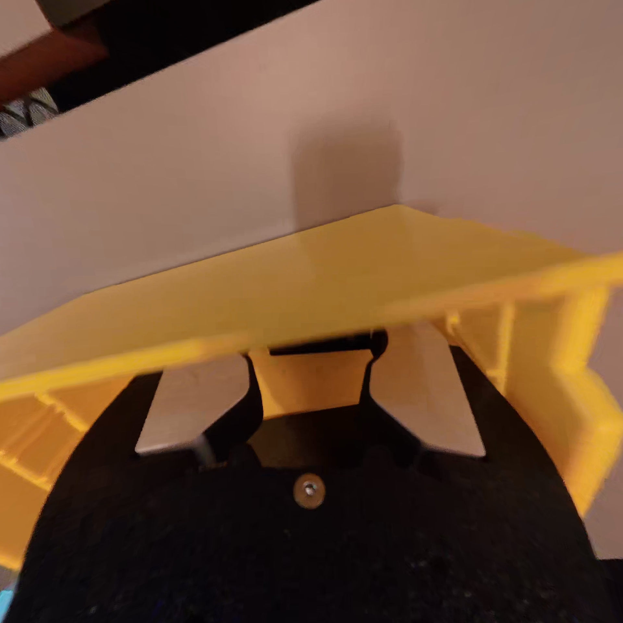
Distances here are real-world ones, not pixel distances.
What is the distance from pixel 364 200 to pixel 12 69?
0.516ft

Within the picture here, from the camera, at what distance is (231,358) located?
0.273ft

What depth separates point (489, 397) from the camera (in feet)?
0.23

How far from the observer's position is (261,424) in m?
0.19

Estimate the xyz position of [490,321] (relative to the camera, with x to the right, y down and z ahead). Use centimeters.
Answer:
(5.1, 0.3, 7.4)

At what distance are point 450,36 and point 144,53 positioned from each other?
119mm

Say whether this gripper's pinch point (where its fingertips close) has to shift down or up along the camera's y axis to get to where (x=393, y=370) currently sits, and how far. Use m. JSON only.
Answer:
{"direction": "down", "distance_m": 0.029}

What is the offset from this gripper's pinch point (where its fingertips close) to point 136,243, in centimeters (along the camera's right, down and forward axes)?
(-9.7, -2.7, 0.2)

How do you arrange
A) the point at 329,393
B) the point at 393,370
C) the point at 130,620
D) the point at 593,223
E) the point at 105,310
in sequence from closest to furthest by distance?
the point at 130,620
the point at 393,370
the point at 105,310
the point at 593,223
the point at 329,393

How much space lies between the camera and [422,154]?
4.62 inches

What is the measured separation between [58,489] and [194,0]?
159 millimetres

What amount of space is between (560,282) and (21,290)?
0.26 m

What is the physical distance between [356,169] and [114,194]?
121 millimetres

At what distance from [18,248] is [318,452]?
21.4 centimetres

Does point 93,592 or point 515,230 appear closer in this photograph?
point 93,592

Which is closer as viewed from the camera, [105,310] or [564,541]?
[564,541]

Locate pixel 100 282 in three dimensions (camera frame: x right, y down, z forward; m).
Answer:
(-0.129, -0.018, 0.160)

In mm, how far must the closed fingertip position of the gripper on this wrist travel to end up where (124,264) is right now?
111

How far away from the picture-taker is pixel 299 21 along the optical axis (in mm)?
96

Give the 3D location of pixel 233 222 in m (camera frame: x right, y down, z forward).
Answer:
(-0.041, -0.047, 0.137)

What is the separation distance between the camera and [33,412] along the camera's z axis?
0.424 ft

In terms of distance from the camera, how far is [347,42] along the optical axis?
9.9 centimetres

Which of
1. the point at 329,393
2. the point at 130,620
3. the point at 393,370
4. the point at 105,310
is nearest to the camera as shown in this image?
the point at 130,620

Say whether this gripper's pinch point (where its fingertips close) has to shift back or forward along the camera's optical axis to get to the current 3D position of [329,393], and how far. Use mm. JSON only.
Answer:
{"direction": "forward", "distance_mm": 54}

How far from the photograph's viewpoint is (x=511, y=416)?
6.7cm

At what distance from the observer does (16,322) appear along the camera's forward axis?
179 millimetres

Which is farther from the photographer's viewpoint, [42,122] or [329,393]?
[329,393]
